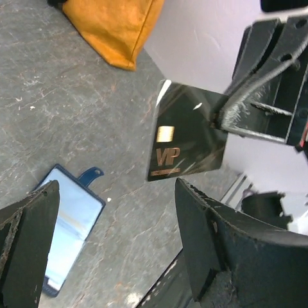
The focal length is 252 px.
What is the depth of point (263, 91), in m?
0.19
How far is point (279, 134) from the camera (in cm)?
20.3
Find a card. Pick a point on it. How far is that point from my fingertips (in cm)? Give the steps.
Where the fingertips would meet: at (116, 188), depth ≈ 14.9 cm
Card: at (187, 138), depth ≈ 14.8 cm
Forward = object depth − fingertip depth = 14.8 − 14.9 = -0.1 cm
Right of the fingertips ≈ 4.2 cm
Down from the fingertips ≈ -2.9 cm
Straight-line distance = √(forward² + right² + down²) = √((-0.1)² + 4.2² + (-2.9)²) = 5.1 cm
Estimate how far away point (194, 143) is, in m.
0.15
